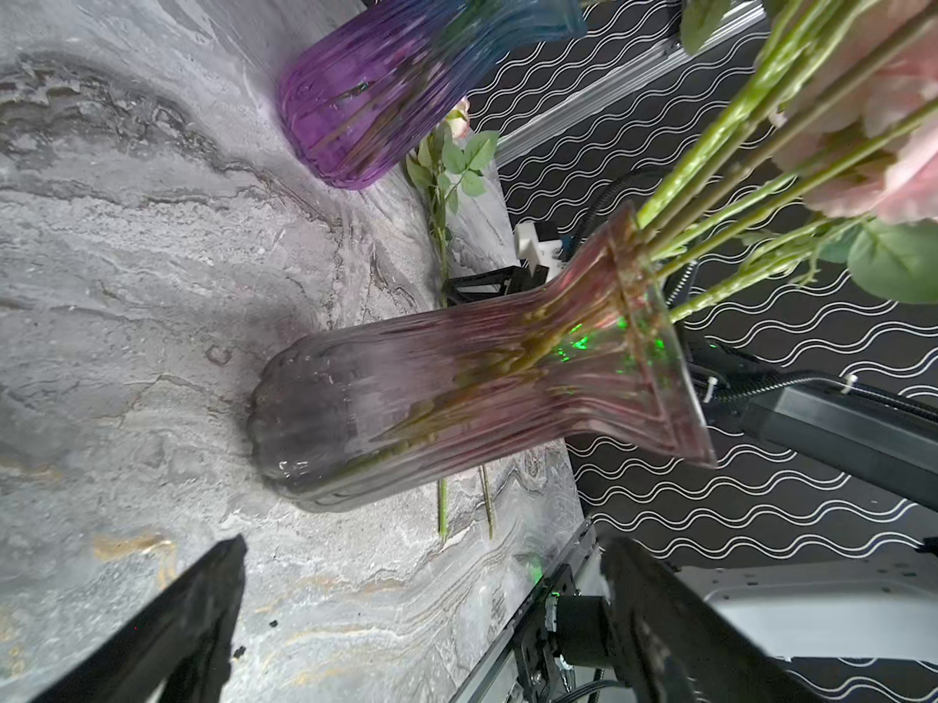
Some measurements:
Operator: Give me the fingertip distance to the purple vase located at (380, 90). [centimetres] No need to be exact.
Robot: 30 cm
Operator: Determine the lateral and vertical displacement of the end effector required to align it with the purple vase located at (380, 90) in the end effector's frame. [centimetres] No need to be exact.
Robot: left: 4 cm, then up: 11 cm
